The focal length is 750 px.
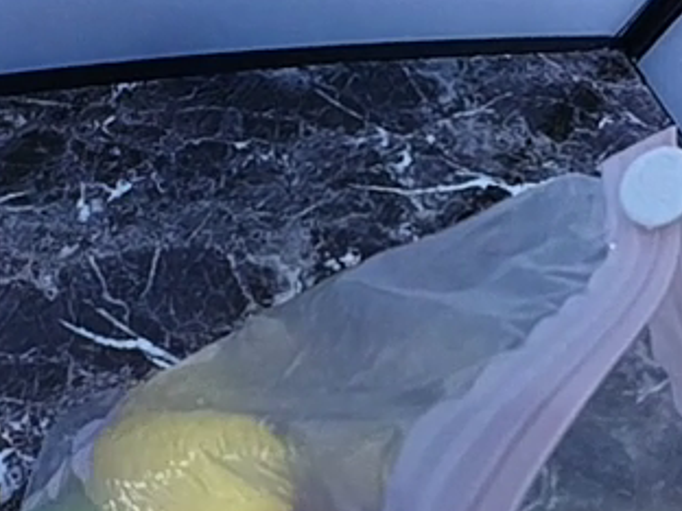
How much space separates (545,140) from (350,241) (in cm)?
23.8

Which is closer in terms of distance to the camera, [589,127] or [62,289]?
[62,289]

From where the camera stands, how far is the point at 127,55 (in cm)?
53.3

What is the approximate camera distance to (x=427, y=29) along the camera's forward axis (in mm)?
666

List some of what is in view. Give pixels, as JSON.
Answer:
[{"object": "zipper", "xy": [497, 450]}]

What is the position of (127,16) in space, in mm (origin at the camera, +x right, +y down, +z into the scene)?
(-153, -166, 499)

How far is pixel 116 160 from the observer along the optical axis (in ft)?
1.551

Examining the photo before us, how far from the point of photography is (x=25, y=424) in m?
0.370

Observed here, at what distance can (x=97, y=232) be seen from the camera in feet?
1.453

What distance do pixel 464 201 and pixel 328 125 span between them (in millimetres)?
119

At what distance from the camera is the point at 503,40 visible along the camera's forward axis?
731mm

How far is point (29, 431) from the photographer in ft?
1.214

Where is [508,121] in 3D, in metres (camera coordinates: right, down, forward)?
(0.146, -0.117, 0.638)

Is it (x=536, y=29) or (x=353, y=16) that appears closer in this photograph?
(x=353, y=16)

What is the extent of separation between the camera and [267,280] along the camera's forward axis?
472 millimetres

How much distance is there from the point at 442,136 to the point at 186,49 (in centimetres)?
21.5

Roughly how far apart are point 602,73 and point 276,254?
0.450m

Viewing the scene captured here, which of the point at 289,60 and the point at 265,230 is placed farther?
the point at 289,60
